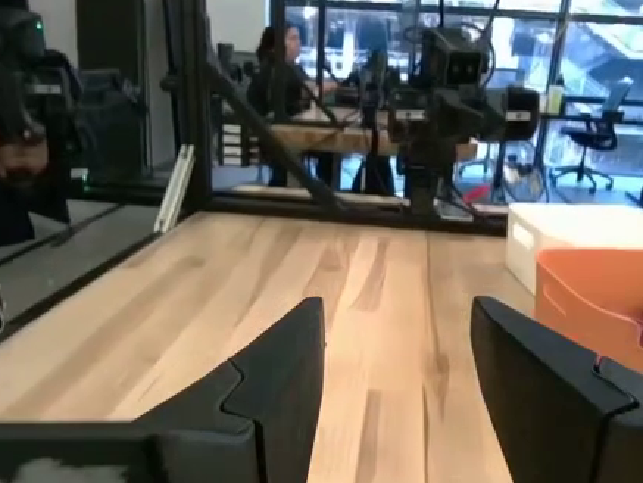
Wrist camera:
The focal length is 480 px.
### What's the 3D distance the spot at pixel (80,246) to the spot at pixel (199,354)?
Straight-line distance, the spot at pixel (80,246) to the spot at pixel (199,354): 33.0 cm.

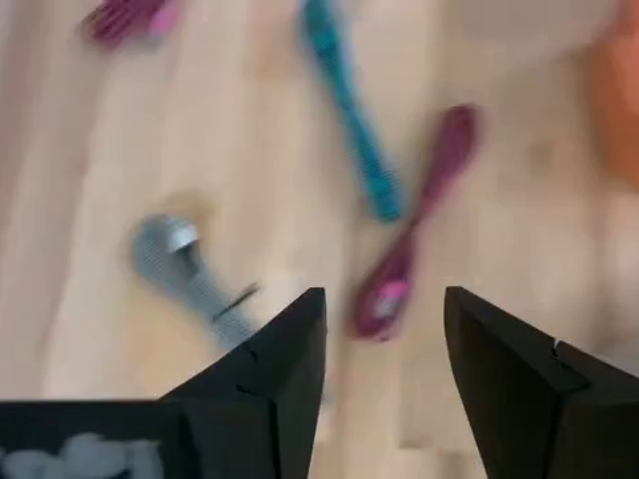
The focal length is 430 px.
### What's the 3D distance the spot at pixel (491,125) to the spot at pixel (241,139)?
Straight-line distance, the spot at pixel (491,125) to the spot at pixel (241,139): 16.9 cm.

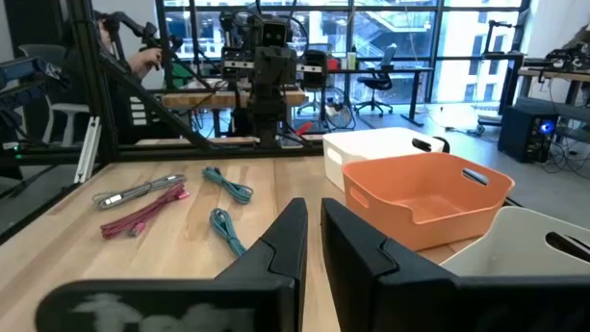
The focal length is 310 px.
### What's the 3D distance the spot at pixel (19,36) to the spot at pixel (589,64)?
Straight-line distance, the spot at pixel (19,36) to the spot at pixel (589,64): 503.8 cm.

